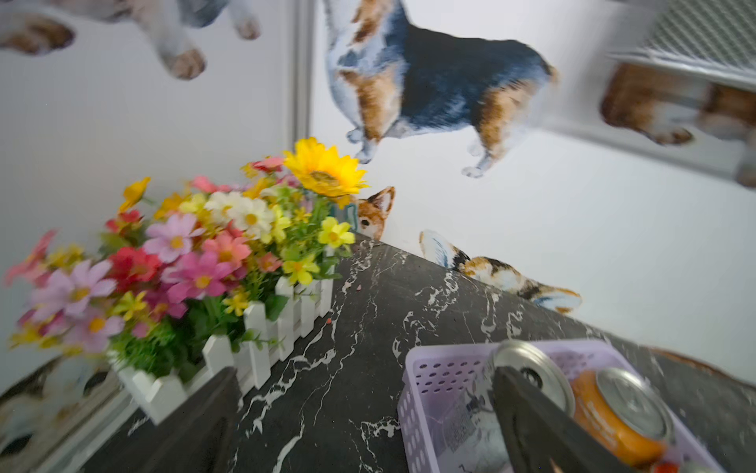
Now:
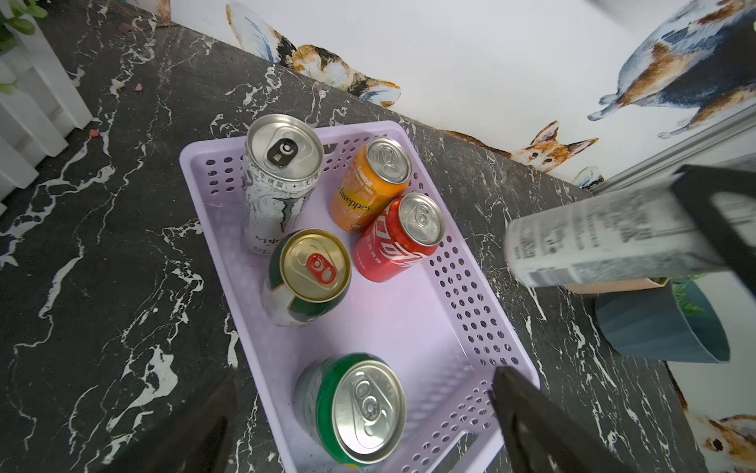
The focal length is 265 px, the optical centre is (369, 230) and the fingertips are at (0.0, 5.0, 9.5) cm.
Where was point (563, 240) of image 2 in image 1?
out of view
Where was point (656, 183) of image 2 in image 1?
out of view
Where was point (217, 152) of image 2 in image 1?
[431, 358]
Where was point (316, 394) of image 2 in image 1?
out of view
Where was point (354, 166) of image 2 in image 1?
[579, 399]
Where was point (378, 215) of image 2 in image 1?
out of view
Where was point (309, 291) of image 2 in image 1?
out of view
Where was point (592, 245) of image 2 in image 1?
out of view
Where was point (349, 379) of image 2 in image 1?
out of view
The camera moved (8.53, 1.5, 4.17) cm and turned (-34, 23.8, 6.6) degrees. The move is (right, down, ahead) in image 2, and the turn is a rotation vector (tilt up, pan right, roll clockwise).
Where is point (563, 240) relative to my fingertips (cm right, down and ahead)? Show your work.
In image 1: out of view, so can't triangulate
Depth by eye ≈ 20.4 cm
Right of the camera = (x − centre x) × depth ÷ focal length = (563 − 369) × 20.4 ÷ 265 = 14.9 cm
Down from the camera = (y − centre y) × depth ÷ focal length = (240 − 230) × 20.4 ÷ 265 = 0.8 cm
From the fingertips = (right, down, depth) − fingertips = (14.9, 0.8, 20.4) − (0.0, 5.0, 9.5) = (14.9, -4.2, 10.9) cm
Is that point where the fingertips would close? no
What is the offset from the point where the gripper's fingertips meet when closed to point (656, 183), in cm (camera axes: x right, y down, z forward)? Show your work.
In image 1: out of view, so can't triangulate
Depth by eye ≈ 17.4 cm
Right of the camera ≈ 18.9 cm
Down from the camera ≈ -2.9 cm
From the fingertips = (right, down, depth) − fingertips = (18.9, -2.9, 17.4) − (0.0, 5.0, 9.5) = (18.9, -7.9, 7.9) cm
Is that point where the fingertips would close? no
